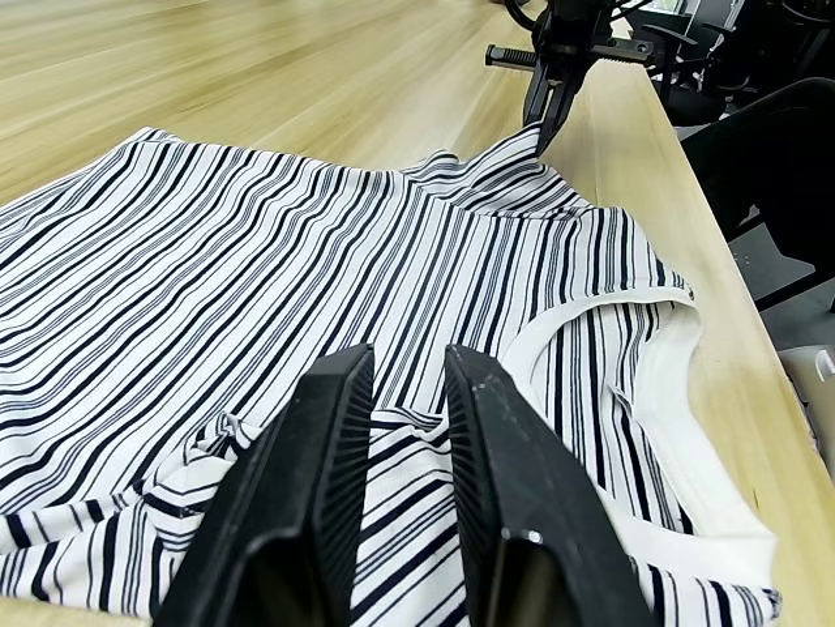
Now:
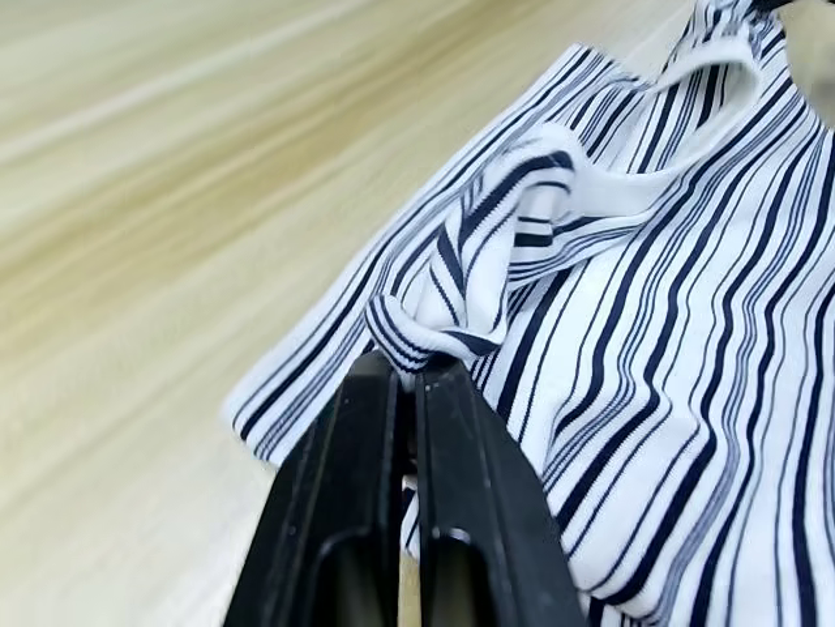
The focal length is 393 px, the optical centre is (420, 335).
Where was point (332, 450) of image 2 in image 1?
on the gripper
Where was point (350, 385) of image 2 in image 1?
on the gripper
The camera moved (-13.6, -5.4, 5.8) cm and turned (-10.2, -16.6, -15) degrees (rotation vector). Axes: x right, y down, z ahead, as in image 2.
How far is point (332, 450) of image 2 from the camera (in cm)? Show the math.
Match in image 1: it moves with the camera, so can't triangulate
Depth ≈ 6.2 cm
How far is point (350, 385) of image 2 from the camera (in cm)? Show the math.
Match in image 1: it moves with the camera, so can't triangulate
Depth ≈ 7.2 cm
